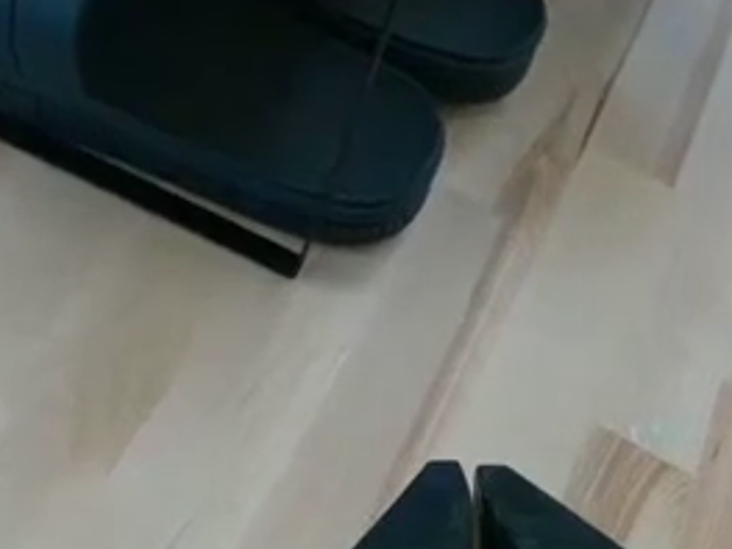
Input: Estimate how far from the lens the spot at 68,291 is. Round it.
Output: 12 inches
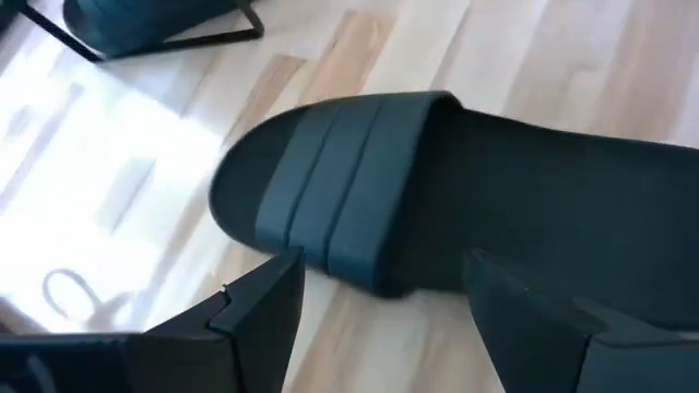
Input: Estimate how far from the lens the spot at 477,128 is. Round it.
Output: 7 inches
